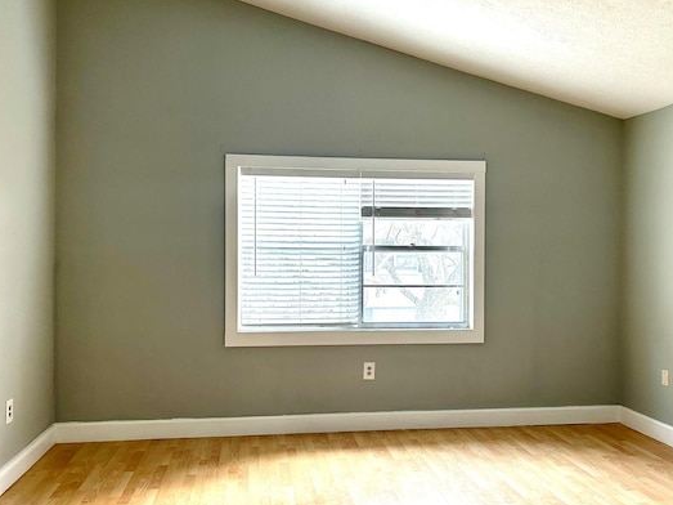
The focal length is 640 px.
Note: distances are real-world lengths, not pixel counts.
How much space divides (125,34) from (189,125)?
734 millimetres

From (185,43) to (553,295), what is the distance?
3.19 m

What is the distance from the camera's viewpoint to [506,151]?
15.6ft

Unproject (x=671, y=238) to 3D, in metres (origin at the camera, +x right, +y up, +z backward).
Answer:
(2.26, 0.09, -4.29)

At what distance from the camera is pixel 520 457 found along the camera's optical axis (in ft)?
13.0

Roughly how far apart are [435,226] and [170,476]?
2455mm

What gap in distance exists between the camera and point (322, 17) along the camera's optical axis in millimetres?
4373

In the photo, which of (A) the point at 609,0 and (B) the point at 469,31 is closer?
(A) the point at 609,0

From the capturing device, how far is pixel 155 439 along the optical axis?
14.2 feet

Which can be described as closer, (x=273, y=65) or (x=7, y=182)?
(x=7, y=182)

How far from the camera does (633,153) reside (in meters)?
4.73

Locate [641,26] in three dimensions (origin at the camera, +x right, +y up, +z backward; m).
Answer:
(1.58, 1.17, -3.32)

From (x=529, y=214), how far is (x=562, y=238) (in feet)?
1.05

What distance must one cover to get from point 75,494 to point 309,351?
68.8 inches

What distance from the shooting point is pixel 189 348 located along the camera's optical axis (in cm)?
443

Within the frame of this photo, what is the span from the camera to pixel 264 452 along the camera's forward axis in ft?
13.4

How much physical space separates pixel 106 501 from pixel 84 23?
303 centimetres

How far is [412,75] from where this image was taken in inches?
184

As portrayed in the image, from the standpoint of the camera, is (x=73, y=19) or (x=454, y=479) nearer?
(x=454, y=479)

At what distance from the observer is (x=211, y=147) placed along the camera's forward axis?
176 inches

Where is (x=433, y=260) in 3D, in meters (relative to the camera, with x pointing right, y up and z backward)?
(0.71, -0.06, -4.70)
